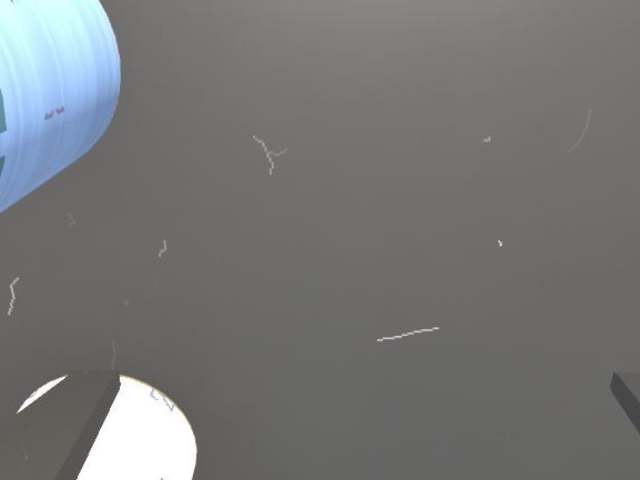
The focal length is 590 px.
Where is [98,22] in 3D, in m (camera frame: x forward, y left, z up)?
(0.122, 0.046, 0.045)

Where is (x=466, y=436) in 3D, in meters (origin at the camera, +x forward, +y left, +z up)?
(0.179, -0.045, -0.060)

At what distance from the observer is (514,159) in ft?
0.48

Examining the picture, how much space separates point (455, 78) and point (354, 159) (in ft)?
0.10

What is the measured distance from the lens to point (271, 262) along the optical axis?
0.16 m

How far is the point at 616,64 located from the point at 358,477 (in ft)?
0.45

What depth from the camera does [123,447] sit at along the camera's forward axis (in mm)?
142

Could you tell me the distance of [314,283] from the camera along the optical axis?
159 mm

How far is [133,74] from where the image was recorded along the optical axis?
0.14m

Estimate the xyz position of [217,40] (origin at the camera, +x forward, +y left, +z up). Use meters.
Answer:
(0.135, 0.023, 0.046)

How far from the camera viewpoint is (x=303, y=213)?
151mm

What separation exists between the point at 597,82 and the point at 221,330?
115 mm

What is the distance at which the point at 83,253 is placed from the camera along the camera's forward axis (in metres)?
0.15

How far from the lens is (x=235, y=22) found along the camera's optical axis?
13.3 centimetres

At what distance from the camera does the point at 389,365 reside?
0.17 meters
